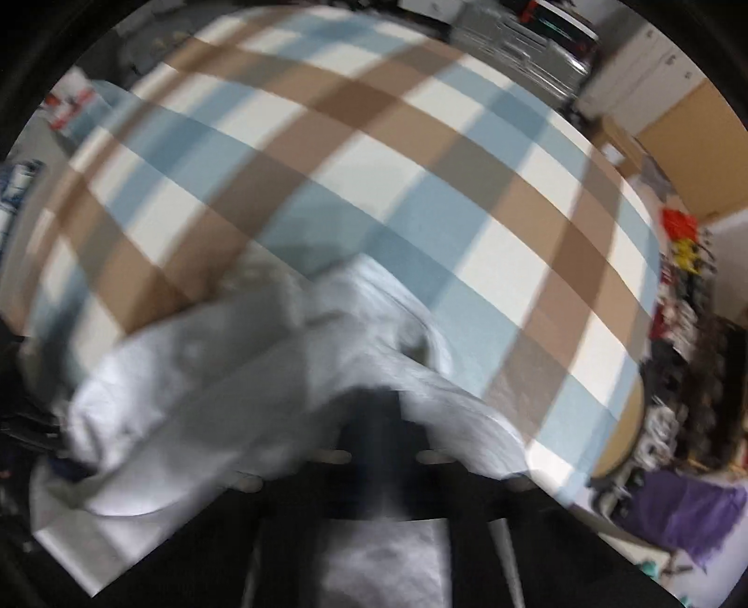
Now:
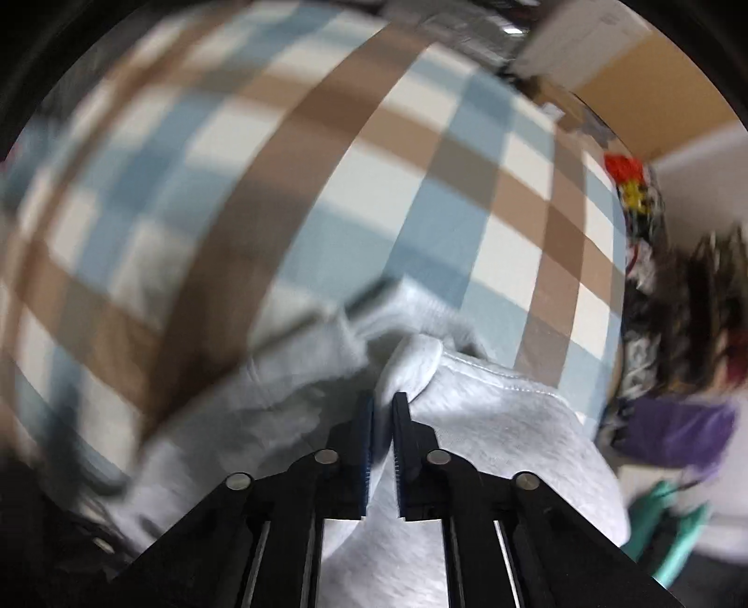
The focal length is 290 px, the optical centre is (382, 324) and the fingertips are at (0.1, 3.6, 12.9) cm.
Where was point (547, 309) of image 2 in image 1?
[544, 333]
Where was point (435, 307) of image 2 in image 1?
[390, 292]
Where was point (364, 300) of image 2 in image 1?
[320, 271]
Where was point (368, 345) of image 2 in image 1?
[304, 312]
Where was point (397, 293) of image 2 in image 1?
[348, 269]
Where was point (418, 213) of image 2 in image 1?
[412, 205]
